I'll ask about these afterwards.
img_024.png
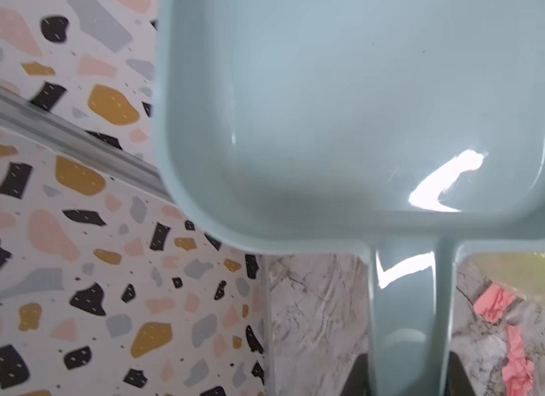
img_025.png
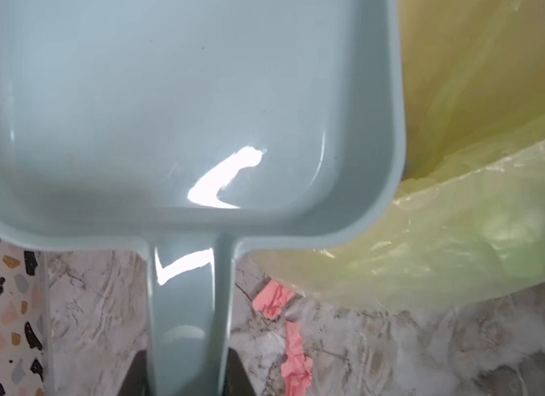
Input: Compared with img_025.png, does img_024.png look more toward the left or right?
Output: Left
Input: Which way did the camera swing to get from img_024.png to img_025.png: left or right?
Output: Right
